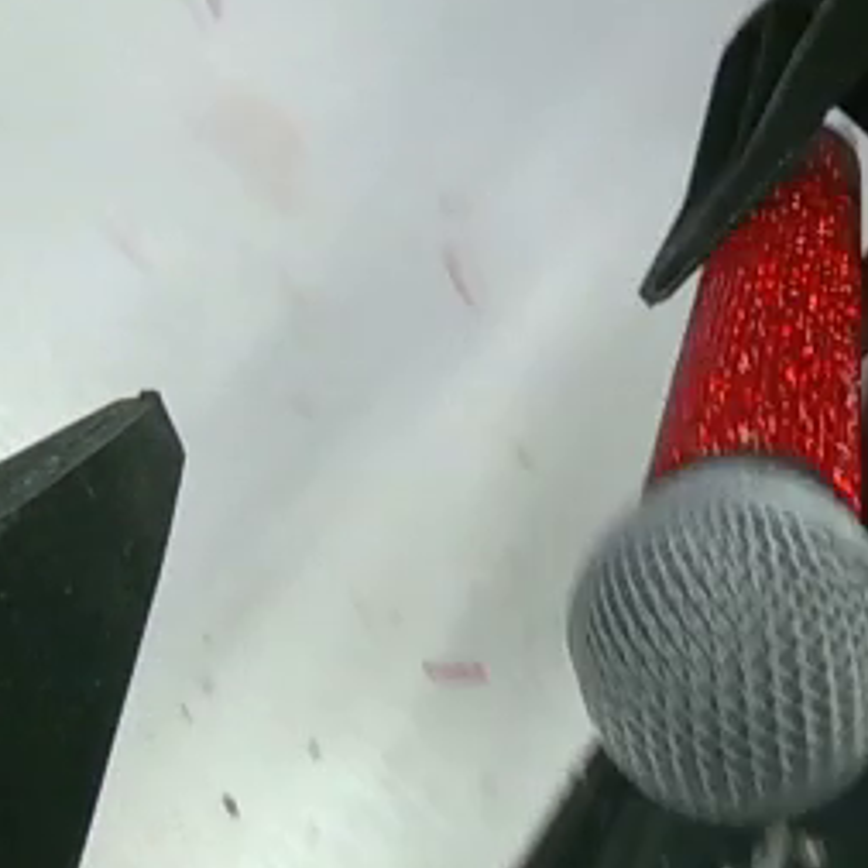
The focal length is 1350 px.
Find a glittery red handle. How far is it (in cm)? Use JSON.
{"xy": [763, 385], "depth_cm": 24.6}
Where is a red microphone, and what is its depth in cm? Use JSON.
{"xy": [742, 629], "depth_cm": 19.3}
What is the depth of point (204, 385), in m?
0.470
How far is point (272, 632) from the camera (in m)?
0.440
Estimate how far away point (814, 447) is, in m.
0.228
